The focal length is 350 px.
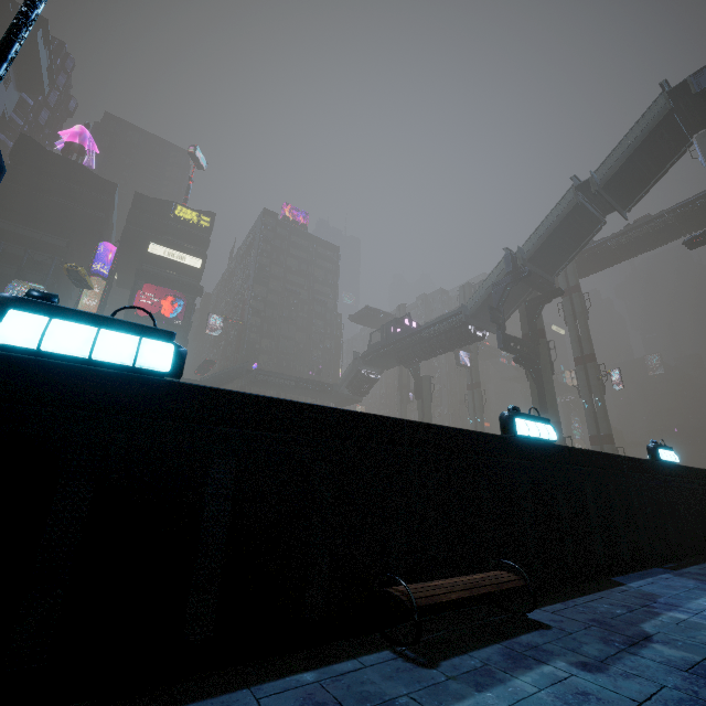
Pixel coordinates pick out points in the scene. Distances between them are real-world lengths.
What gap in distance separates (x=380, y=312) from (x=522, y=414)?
57.2 metres

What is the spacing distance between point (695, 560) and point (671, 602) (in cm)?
445

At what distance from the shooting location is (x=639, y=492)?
695 centimetres

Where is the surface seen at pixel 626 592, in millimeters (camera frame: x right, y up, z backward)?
(3674, -3229, -4750)

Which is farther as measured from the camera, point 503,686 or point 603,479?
point 603,479

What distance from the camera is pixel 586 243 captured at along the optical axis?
1262 inches

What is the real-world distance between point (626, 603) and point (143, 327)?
6.14m

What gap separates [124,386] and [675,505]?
1071 cm

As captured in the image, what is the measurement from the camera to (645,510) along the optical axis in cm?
690

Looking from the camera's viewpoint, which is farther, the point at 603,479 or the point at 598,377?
the point at 598,377

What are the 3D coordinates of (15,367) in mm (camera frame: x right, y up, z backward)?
(-2282, -101, -2391)

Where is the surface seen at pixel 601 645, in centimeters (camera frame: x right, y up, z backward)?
(217, -255, -308)

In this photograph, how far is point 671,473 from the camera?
8.59 m

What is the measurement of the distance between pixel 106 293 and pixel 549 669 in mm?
60145

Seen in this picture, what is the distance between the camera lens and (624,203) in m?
28.9

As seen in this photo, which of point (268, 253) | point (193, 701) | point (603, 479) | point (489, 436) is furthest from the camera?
point (268, 253)

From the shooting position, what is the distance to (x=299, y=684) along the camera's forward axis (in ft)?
7.63

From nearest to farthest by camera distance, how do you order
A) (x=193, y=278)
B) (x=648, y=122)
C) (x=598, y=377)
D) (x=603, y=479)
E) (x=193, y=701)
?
(x=193, y=701), (x=603, y=479), (x=648, y=122), (x=598, y=377), (x=193, y=278)

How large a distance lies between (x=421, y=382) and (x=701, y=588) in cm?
4184

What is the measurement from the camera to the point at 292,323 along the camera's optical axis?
209 feet

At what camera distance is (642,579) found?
18.1 feet

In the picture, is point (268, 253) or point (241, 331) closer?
point (241, 331)

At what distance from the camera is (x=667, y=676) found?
8.50 feet
